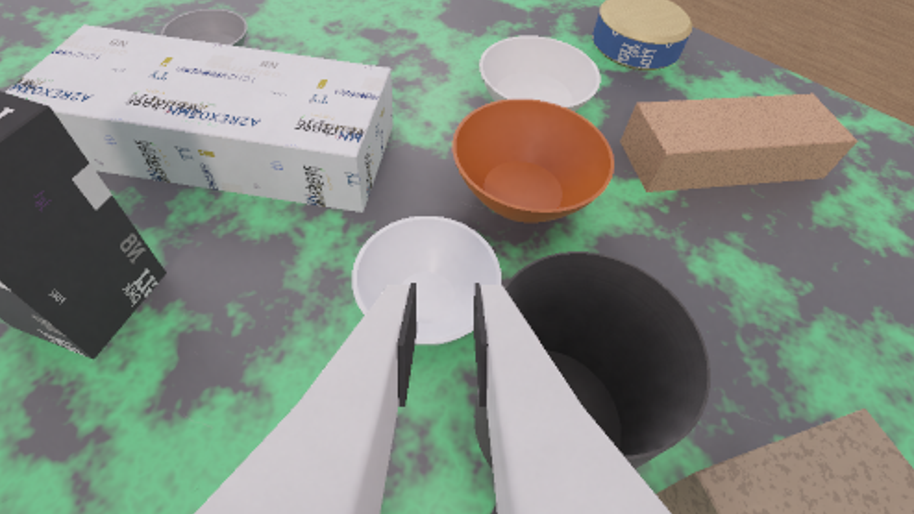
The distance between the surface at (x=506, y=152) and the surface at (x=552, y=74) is 0.115 m.
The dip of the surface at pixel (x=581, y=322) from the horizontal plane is 88°.
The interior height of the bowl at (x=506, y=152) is 0.039 m.
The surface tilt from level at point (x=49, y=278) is 90°.
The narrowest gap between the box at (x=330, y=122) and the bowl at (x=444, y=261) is 0.038 m.
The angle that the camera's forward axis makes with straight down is 34°.
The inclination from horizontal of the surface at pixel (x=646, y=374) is 88°.
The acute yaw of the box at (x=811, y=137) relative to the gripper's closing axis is 9°.
